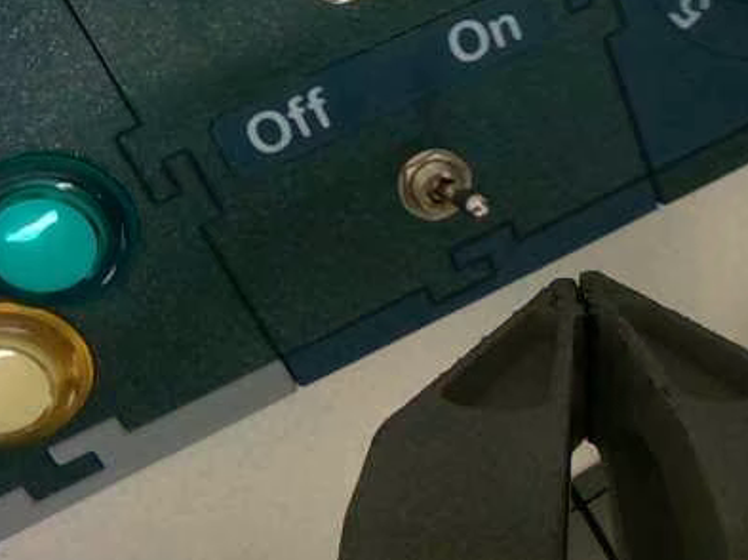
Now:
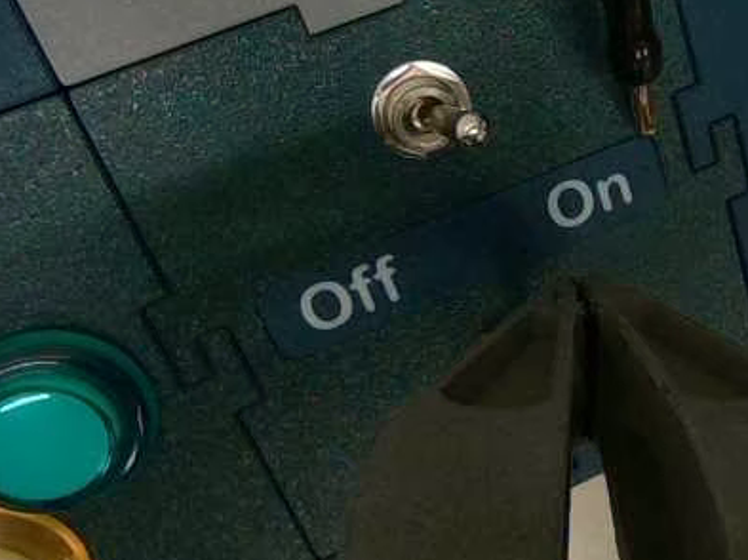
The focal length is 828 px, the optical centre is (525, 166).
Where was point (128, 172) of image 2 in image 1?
[96, 18]
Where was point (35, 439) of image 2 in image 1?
[37, 244]
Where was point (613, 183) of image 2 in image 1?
[504, 23]
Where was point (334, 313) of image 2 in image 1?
[276, 138]
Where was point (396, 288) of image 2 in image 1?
[327, 116]
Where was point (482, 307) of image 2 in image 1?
[401, 132]
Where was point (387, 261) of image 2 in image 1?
[317, 93]
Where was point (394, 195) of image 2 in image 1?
[319, 35]
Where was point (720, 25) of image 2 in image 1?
out of view
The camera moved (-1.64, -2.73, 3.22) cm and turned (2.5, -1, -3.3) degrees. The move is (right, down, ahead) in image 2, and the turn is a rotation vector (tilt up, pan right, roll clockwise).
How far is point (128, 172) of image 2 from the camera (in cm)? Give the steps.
In image 1: (96, 18)
Lens distortion: small
Corrected for the turn = (96, 18) rotated by (-2.5, 1, 3.3) degrees = (125, 33)
Parallax in y = 33 − 172 = -139 px
Pixels from centre = 33 − 166 = -133 px
Depth = (focal length × move down − pixels from centre × move ahead) / parallax = (828 × (-2.73) − (-133) × 3.22) / (-139) = (-2260.44 − (-428.26)) / (-139) = -1832.18 / (-139) = 13.2 cm
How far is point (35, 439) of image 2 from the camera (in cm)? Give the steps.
In image 1: (37, 244)
Lens distortion: small
Corrected for the turn = (37, 244) rotated by (-2.5, 1, 3.3) degrees = (50, 252)
Parallax in y = 252 − 439 = -187 px
Pixels from centre = 252 − 166 = 86 px
Depth = (focal length × move down − pixels from centre × move ahead) / parallax = (828 × (-2.73) − 86 × 3.22) / (-187) = (-2260.44 − 276.92) / (-187) = -2537.36 / (-187) = 13.6 cm
